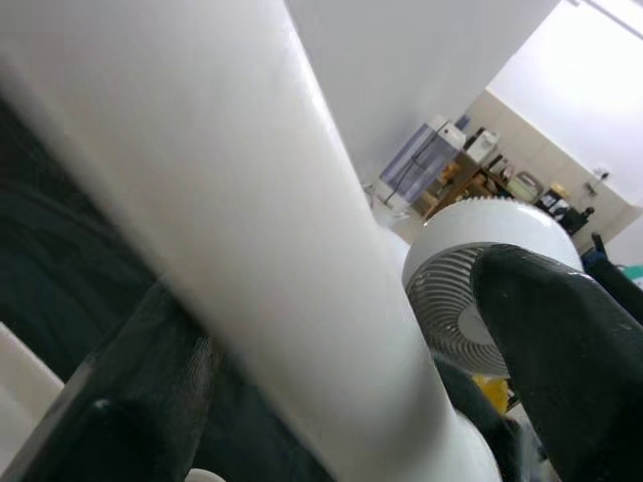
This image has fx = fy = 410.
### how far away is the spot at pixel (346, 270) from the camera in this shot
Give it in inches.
2.5 inches.

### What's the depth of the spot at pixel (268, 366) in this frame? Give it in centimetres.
6.5 centimetres.

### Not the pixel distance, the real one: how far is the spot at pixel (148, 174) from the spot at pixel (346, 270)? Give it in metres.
0.033 metres.

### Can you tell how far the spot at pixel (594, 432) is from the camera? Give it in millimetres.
60 millimetres.

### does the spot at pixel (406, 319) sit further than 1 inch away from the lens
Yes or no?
Yes.

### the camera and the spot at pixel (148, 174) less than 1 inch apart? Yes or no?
No.

